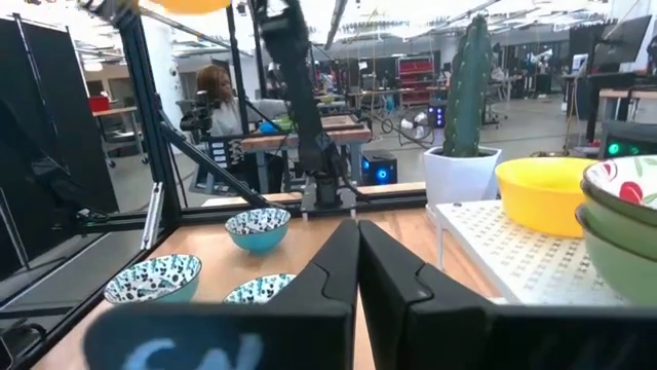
Tell me the distance from the viewpoint to the person.
Answer: 8.2 feet
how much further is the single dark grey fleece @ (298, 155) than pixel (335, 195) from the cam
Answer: I don't see any single dark grey fleece in this image.
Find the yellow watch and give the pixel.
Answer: I can't see the yellow watch here.
